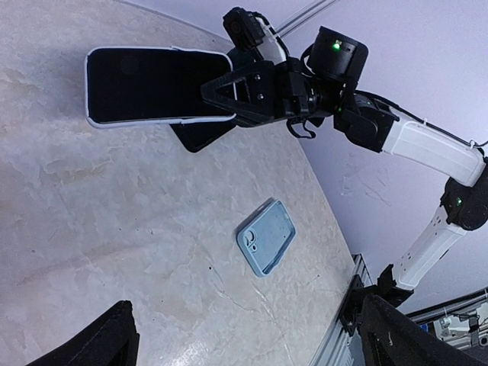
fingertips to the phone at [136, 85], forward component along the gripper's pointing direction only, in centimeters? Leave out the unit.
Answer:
16.6
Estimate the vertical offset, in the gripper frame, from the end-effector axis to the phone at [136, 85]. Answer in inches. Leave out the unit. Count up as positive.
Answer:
2.8
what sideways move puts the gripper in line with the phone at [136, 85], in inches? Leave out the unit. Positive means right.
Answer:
-3.7
